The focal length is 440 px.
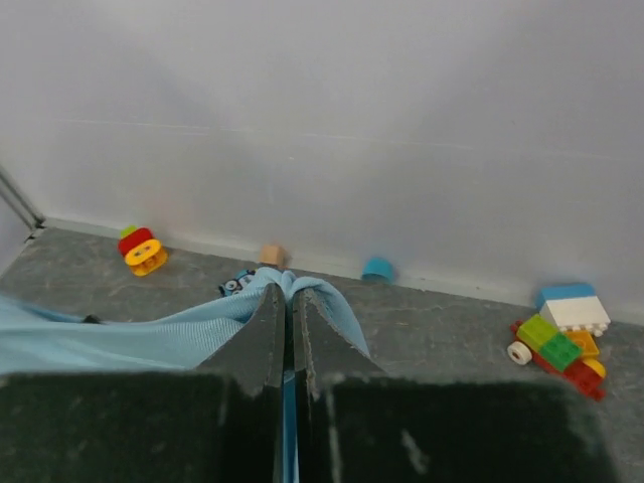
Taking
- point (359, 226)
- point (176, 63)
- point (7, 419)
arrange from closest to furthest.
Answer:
point (7, 419), point (176, 63), point (359, 226)

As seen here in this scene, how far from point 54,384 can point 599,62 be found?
1.610ft

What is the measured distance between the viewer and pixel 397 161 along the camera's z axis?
21.32 inches

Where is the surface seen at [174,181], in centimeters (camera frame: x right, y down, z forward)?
(-23.6, -9.6, 68.1)

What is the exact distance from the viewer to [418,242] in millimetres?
633

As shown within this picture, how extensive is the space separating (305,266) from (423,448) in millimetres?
694

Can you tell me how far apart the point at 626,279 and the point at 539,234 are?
130 millimetres

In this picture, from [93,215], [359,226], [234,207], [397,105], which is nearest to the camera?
[397,105]

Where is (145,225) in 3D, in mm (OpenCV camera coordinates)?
(-330, -29, 792)

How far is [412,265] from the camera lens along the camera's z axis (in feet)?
2.205

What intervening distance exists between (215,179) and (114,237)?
29.1cm

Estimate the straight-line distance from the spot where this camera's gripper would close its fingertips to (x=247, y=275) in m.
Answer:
0.552

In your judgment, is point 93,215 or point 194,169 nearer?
point 194,169

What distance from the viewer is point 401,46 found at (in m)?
0.439

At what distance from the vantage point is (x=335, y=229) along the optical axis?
2.170ft

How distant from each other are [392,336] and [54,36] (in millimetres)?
600

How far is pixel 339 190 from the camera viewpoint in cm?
60.2

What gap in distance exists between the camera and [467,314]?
0.626 m

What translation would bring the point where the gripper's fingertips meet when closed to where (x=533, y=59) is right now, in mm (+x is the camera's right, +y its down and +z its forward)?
(208, -187, 269)

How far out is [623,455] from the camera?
0.492m

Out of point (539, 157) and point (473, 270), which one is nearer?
point (539, 157)

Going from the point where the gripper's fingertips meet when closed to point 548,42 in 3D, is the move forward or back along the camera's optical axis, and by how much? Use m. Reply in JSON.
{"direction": "forward", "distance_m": 0.255}

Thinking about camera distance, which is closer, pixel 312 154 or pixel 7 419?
pixel 7 419

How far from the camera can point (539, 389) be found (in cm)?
3.4

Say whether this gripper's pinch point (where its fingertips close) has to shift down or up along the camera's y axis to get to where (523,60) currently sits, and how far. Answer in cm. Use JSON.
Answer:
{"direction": "up", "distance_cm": 18.8}

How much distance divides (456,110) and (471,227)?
0.576 ft

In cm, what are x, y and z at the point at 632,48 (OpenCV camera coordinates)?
(26.8, -16.7, 39.1)
